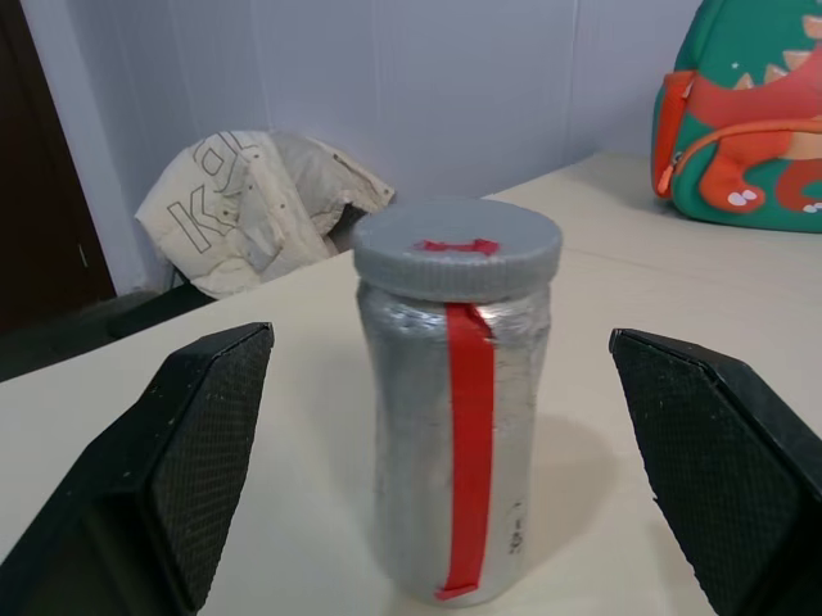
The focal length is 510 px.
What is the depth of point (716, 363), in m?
0.076
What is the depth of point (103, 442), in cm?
6.3
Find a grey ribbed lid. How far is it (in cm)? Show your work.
Location: (392, 259)
Endpoints: (353, 246), (558, 253)
Span in the image = √((558 - 353)² + (253 - 246)²) = 205 px
Actual span ≈ 5.0 cm
Distance from the camera = focal length · actual span / span in the image = 510 · 5.0 / 205 = 12.4 cm
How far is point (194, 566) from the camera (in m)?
0.067
